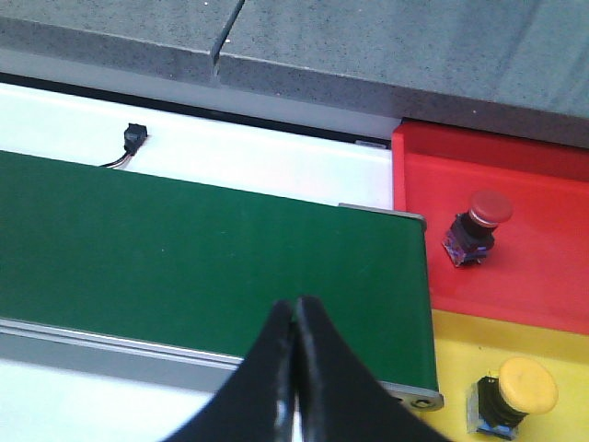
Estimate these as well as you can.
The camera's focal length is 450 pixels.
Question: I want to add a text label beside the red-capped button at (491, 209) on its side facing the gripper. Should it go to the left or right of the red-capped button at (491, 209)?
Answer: left

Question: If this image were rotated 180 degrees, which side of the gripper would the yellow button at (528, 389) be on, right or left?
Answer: left

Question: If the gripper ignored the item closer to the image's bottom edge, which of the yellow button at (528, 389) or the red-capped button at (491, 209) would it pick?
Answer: the red-capped button

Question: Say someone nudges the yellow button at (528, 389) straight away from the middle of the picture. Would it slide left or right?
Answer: right

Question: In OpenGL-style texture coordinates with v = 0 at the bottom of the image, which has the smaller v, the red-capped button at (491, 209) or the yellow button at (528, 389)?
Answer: the yellow button

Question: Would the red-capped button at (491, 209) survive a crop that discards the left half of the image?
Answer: yes

